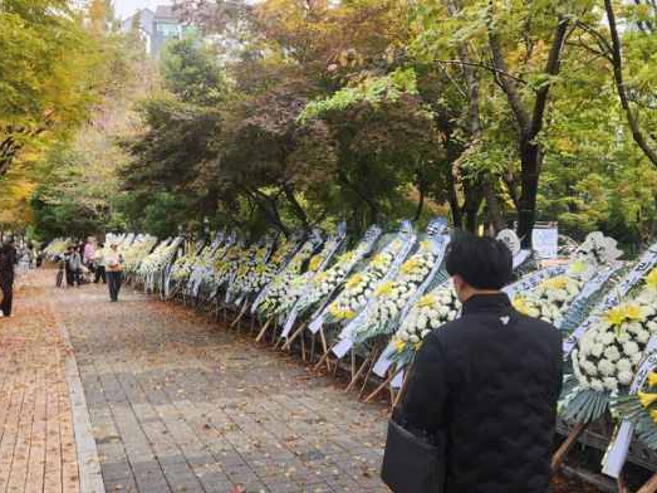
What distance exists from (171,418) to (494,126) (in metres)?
4.71

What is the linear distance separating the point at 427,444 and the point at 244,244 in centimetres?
1223

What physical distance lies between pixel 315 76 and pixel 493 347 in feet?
27.7

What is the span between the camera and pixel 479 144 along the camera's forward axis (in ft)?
26.3

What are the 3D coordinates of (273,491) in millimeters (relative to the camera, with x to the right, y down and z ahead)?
(-396, 1753, 4736)

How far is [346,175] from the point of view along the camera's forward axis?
1132cm

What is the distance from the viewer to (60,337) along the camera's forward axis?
12.3 metres

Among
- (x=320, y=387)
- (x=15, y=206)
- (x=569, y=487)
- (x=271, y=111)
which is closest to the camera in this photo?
(x=569, y=487)

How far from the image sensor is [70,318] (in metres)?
15.3

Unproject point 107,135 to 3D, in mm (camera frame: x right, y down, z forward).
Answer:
(-9999, -5030, 29965)

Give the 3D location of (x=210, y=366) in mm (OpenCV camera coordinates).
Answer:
(-1639, 1666, 9179)

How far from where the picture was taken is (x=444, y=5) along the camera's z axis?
513 centimetres

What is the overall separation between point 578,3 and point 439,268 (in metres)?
3.50

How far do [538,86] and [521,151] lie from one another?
60 cm

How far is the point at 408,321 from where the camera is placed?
6.21m

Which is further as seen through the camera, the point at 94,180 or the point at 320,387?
the point at 94,180

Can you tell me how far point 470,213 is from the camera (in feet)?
42.4

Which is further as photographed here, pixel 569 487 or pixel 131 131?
pixel 131 131

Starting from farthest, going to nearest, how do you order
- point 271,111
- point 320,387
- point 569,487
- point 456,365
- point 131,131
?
point 131,131 → point 271,111 → point 320,387 → point 569,487 → point 456,365

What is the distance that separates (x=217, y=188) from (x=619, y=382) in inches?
361

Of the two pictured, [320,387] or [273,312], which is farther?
[273,312]

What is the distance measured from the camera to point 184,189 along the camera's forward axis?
1332 centimetres

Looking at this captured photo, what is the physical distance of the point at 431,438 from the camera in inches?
99.3
